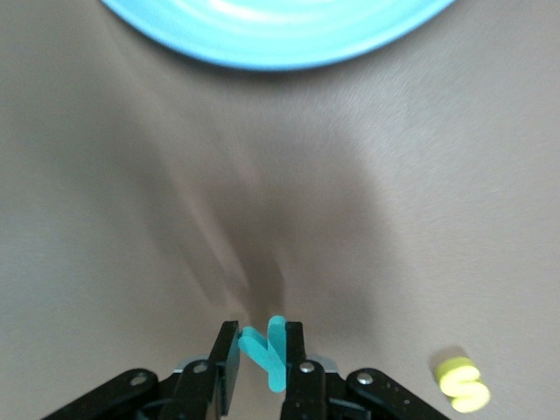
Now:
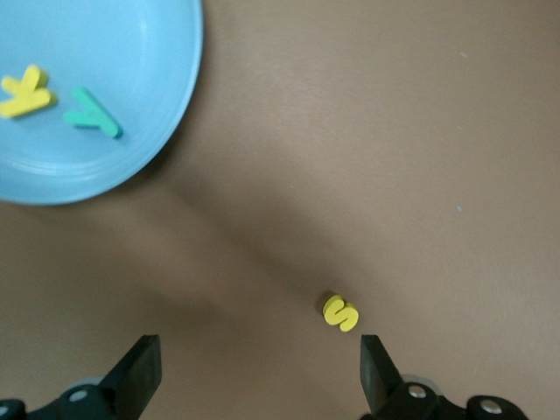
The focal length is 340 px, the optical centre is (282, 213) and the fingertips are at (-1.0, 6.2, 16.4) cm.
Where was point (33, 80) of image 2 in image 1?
out of view
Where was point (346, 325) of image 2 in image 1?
[465, 405]
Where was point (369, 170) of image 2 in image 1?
out of view
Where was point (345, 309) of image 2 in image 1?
[476, 383]
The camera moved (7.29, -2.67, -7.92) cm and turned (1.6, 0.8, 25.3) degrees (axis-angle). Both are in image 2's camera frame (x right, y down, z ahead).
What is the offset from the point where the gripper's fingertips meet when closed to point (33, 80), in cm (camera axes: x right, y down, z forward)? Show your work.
Match in image 1: out of view, so can't triangulate
Depth ≈ 19.9 cm
Right of the camera ≈ -14.7 cm
Down from the camera ≈ -7.9 cm
Offset = (right, down, depth) - fingertips = (-14.7, -7.9, 19.9) - (-1.0, 6.2, 16.4) = (-13.7, -14.1, 3.5) cm
Between the fingers? no
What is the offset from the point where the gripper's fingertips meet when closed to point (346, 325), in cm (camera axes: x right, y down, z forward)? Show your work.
Match in image 1: (465, 405)
Lens distortion: small
Corrected for the turn = (465, 405) rotated by (-1.6, -0.8, -25.3) degrees = (528, 319)
Shift in x = 528 - 346 = 182 px
Pixels from centre = 528 - 282 = 246 px
Depth = (focal length × move right - pixels from centre × move ahead) / shift = (340 × 7.29 - 246 × (-7.92)) / 182 = (2478.6 - (-1948.32)) / 182 = 4426.92 / 182 = 24.3 cm
Right of the camera = (x - centre x) × depth / focal length = (346 - 282) × 24.3 / 340 = 4.6 cm
Down from the camera = (y - centre y) × depth / focal length = (325 - 213) × 24.3 / 340 = 8.0 cm
Offset = (right, down, depth) - fingertips = (4.6, 8.0, 24.3) - (-1.0, 6.2, 16.4) = (5.6, 1.8, 7.9) cm
Between the fingers? no
